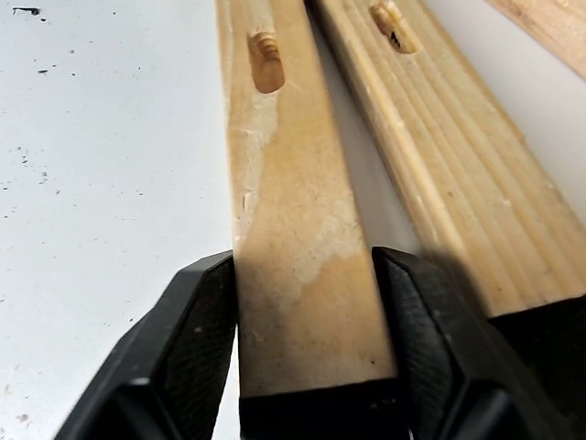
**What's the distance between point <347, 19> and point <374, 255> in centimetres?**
roughly 11.0 centimetres

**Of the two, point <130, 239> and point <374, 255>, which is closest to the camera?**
point <374, 255>

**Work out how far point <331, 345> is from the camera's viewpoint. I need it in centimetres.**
roughly 6.9 centimetres

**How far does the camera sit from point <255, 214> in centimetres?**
roughly 8.6 centimetres

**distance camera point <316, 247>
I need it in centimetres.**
roughly 8.1 centimetres

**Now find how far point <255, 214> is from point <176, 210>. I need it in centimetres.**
roughly 4.4 centimetres

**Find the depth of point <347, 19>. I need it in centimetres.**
roughly 12.5 centimetres

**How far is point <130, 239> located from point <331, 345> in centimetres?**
roughly 8.8 centimetres

